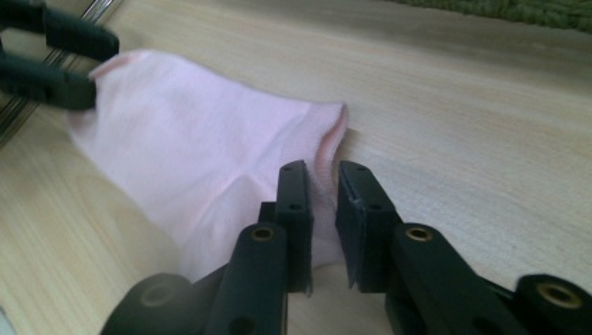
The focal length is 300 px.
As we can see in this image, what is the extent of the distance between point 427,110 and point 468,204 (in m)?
0.04

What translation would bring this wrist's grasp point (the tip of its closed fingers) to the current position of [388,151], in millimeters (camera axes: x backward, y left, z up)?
(-6, -28, 12)

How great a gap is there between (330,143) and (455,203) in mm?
48

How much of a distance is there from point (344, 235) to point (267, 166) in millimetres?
40

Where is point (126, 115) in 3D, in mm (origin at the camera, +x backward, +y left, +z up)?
(-167, 93, 28)

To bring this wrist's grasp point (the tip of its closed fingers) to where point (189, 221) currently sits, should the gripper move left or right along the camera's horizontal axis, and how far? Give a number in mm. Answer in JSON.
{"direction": "left", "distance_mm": 51}

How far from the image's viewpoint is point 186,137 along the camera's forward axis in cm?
14.4

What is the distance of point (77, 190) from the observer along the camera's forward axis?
0.556 feet

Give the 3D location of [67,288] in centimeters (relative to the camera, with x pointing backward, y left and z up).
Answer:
(-14.7, 11.1, -6.0)

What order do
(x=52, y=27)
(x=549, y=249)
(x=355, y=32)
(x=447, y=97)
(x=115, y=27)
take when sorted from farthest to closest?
(x=115, y=27) > (x=52, y=27) > (x=355, y=32) > (x=447, y=97) > (x=549, y=249)

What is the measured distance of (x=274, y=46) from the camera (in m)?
0.16

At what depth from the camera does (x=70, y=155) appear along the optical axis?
0.18 metres

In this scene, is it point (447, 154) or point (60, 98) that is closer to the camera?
point (447, 154)

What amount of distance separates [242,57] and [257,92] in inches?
1.22

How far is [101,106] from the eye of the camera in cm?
17.4

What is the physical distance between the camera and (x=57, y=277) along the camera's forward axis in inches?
5.95

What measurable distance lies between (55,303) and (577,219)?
0.21 meters

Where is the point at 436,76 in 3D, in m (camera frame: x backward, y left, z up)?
(-0.123, -0.058, 0.037)

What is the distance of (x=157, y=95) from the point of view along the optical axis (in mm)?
166

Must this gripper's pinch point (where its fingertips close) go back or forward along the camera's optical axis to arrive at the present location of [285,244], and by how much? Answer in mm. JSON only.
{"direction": "back", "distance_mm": 49}

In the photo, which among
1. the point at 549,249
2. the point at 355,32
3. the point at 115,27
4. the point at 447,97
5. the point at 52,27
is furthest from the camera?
the point at 115,27

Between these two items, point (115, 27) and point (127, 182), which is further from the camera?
point (115, 27)

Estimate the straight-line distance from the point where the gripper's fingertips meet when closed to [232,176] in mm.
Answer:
34

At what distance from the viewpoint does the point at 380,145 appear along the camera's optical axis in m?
0.12

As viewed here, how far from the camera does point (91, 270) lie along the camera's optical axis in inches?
5.75

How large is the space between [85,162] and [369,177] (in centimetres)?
16.9

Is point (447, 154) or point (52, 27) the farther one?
point (52, 27)
